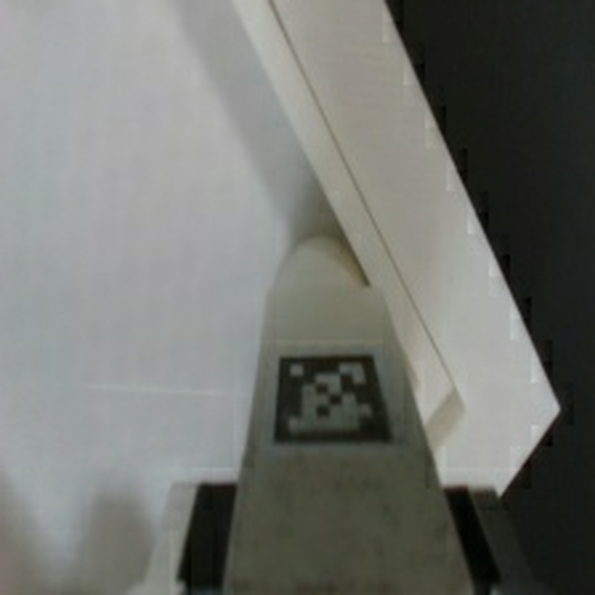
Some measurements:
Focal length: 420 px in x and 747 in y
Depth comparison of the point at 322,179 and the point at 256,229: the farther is the point at 256,229.
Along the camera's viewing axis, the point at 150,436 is 145 mm out.
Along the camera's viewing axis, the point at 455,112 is 134 mm out.
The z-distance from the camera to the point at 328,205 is 134 mm.
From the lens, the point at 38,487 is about 147 mm away.
